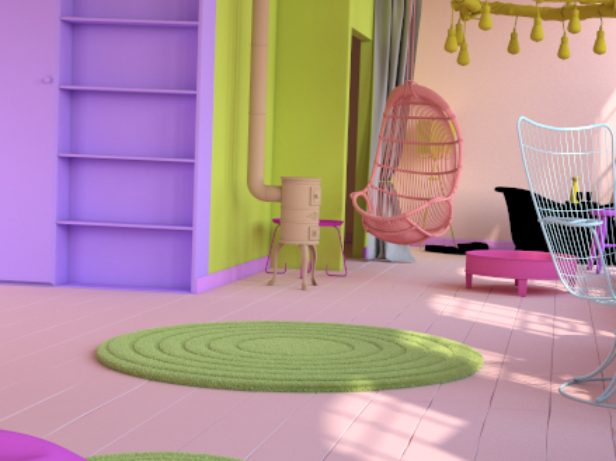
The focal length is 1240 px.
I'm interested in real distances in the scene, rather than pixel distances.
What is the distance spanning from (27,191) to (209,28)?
1702 mm

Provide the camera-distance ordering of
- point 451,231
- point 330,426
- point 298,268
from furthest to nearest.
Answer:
1. point 451,231
2. point 298,268
3. point 330,426

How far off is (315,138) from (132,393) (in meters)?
5.75

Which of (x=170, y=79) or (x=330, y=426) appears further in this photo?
(x=170, y=79)

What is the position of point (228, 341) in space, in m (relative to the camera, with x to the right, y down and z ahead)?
(-0.40, 0.56, 6.38)

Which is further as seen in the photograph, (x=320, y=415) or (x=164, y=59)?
(x=164, y=59)

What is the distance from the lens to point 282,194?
369 inches

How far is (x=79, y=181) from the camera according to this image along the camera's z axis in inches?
361

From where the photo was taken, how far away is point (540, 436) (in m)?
4.62

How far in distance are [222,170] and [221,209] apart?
0.29 m

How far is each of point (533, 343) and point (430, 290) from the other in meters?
2.62

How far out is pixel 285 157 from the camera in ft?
35.6

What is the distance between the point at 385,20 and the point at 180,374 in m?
7.12

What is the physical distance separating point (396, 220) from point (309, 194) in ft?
2.91

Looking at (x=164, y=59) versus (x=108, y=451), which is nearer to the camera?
(x=108, y=451)

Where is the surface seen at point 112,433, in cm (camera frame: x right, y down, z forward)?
(-69, 73, 455)

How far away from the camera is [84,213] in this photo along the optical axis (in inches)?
361

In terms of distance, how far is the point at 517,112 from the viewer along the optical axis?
44.7 ft

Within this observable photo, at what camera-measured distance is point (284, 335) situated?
6624 millimetres

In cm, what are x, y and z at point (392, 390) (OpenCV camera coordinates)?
(37, 70, 545)

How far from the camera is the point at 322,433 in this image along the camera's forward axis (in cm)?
460

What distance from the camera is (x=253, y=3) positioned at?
30.7ft

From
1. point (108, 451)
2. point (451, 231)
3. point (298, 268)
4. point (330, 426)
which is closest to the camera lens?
point (108, 451)
